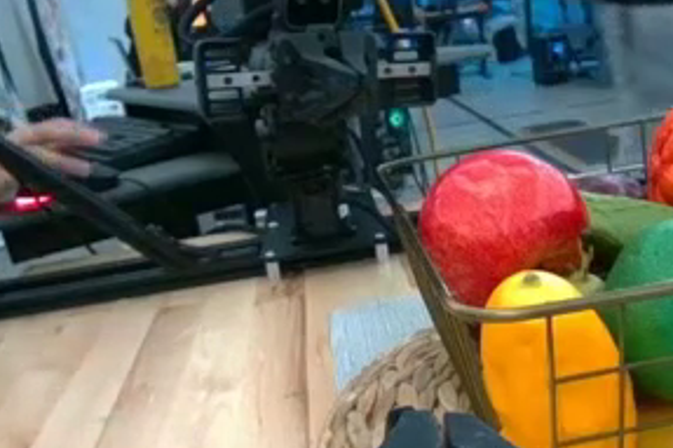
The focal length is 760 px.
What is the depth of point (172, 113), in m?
1.100
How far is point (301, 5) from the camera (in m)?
0.558
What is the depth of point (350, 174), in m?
0.785
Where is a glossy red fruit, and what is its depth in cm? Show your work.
Position in the image: (502, 224)
Edge pixels: (426, 247), (577, 195)
Span in the image = sqrt((577 - 426)^2 + (247 - 195)^2) = 160 px
True span: about 7.4 cm
Distance = focal length * true span / span in the image = 760 * 7.4 / 160 = 35.1 cm
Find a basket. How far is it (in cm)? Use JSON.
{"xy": [451, 308], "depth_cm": 27.6}
